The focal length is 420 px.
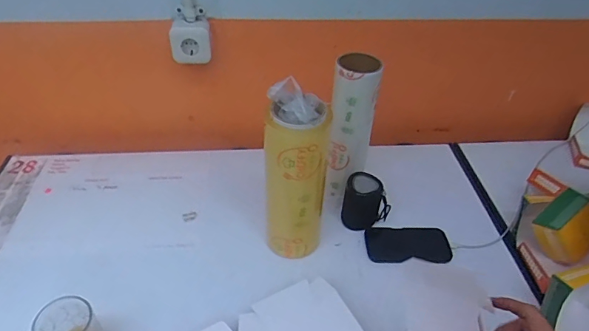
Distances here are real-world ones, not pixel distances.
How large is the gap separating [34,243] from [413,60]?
0.91 m

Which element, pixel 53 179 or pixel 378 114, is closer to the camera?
pixel 53 179

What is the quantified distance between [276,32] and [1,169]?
748 millimetres

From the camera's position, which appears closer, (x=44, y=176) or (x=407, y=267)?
(x=407, y=267)

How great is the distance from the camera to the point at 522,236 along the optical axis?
2.837 ft

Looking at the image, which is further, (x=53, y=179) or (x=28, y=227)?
(x=53, y=179)

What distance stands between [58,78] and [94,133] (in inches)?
6.37

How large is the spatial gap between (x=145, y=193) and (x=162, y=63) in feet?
0.98

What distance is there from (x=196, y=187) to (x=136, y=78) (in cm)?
29.7

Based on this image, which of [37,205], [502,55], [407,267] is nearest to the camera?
[407,267]

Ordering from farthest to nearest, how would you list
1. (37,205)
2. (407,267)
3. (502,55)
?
(502,55) > (37,205) > (407,267)

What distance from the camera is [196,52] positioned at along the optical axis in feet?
2.97

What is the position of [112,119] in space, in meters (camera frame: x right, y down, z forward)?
(-0.461, -0.117, 1.055)

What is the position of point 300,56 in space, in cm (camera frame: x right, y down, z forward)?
(1.3, -24.7, 94.2)

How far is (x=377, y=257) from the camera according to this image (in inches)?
32.83

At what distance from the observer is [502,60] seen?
1.16 m

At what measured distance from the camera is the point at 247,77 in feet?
3.19

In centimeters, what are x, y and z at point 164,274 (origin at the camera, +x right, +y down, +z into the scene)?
(-25.1, 21.1, 80.3)

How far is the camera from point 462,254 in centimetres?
86.2

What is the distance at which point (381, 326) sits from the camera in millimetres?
706

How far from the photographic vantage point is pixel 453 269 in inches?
32.74

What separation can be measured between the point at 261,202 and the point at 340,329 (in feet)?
1.04

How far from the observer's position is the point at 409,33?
36.03 inches
